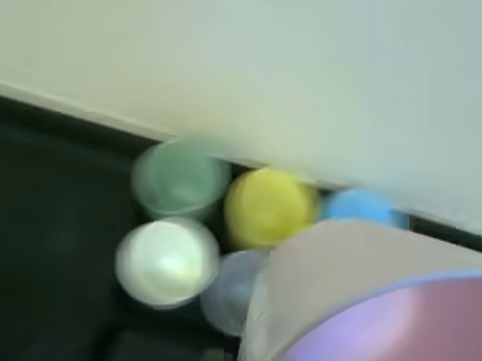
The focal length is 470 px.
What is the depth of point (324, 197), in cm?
45.5
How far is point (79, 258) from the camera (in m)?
0.49
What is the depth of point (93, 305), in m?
0.48
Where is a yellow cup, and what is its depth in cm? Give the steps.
Position in the image: (270, 206)
Edge pixels: (228, 225), (308, 185)
Span in the image = √((308 − 228)² + (225 − 185)²) = 89 px
True span ≈ 8.7 cm
Distance from the camera = focal length × true span ÷ span in the image = 470 × 8.7 ÷ 89 = 45.9 cm
